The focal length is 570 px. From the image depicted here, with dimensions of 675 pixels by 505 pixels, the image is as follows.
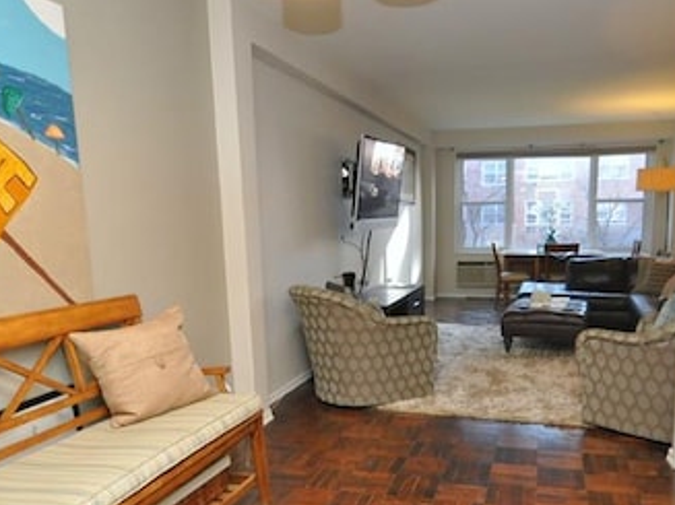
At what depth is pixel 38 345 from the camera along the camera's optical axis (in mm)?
2281

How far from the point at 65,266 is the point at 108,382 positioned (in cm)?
49

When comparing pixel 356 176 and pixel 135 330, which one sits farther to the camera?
pixel 356 176

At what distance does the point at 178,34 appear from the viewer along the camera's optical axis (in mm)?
3088

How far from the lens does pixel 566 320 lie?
4591 millimetres

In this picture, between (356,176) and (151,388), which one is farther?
(356,176)

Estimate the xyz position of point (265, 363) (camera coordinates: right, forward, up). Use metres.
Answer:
(-0.43, 3.56, -0.71)

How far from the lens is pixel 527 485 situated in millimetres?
2542

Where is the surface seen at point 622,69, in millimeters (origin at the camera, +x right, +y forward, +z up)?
(2476, 4780, 1573)

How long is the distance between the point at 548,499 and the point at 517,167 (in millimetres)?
6724

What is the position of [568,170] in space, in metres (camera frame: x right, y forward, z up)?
(3.44, 8.14, 1.20)

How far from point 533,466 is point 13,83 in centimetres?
275

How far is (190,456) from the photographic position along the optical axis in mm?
2018

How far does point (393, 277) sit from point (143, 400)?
504 centimetres

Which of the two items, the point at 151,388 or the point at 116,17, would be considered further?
the point at 116,17

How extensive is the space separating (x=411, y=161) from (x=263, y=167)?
4117 mm

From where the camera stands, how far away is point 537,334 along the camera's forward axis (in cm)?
469

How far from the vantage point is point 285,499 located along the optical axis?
2.58 m

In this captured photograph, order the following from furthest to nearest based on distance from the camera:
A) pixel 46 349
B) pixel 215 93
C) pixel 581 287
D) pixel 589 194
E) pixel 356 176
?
pixel 589 194, pixel 581 287, pixel 356 176, pixel 215 93, pixel 46 349

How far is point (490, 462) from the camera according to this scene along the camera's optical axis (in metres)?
2.81

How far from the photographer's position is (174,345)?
2.38 meters

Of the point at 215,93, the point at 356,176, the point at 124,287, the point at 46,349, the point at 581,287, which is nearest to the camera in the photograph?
the point at 46,349

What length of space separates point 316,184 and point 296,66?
108cm
